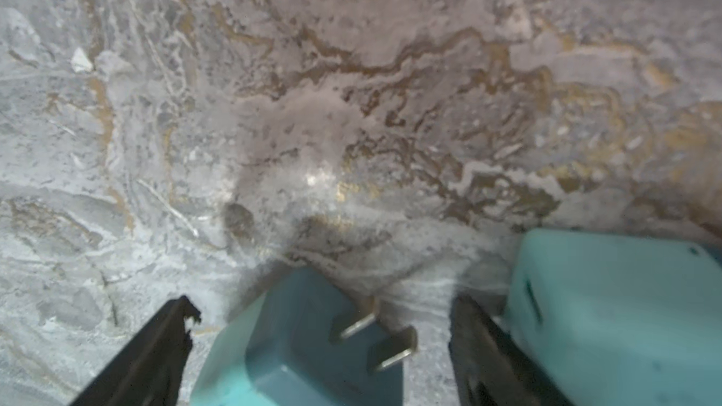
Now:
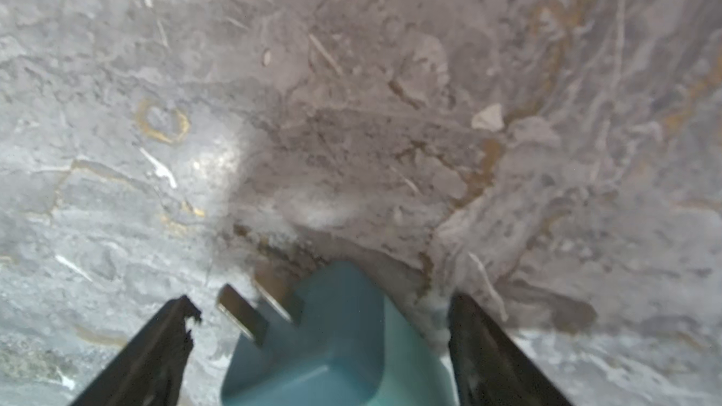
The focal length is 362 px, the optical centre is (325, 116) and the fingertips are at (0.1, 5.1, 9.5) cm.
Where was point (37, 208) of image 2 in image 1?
out of view
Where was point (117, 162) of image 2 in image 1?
out of view
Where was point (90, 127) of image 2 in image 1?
out of view
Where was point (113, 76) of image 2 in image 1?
out of view
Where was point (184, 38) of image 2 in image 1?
out of view
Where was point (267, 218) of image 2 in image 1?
[4, 185]
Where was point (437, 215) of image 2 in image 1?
[99, 152]
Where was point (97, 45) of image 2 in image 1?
out of view
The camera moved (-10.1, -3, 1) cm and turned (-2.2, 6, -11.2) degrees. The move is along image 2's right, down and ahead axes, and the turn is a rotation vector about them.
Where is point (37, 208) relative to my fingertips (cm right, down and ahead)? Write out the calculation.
Match in image 1: out of view, so can't triangulate
Depth by eye ≈ 11.0 cm
Right of the camera ≈ -8.8 cm
Down from the camera ≈ 2.6 cm
Offset = (right, down, depth) − fingertips = (-8.8, 2.6, 11.0) − (0.1, 5.1, 9.5) = (-8.9, -2.5, 1.5) cm
Would the fingertips close on that exact spot? no
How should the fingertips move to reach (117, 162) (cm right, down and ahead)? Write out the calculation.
Match in image 1: out of view, so can't triangulate
Depth by eye ≈ 9.7 cm
Right of the camera = (x − centre x) × depth / focal length = (117 − 325) × 9.7 / 362 = -5.6 cm
Down from the camera = (y − centre y) × depth / focal length = (162 − 116) × 9.7 / 362 = 1.2 cm
Offset = (right, down, depth) − fingertips = (-5.6, 1.2, 9.7) − (0.1, 5.1, 9.5) = (-5.7, -3.9, 0.2) cm
Would the fingertips close on that exact spot? no
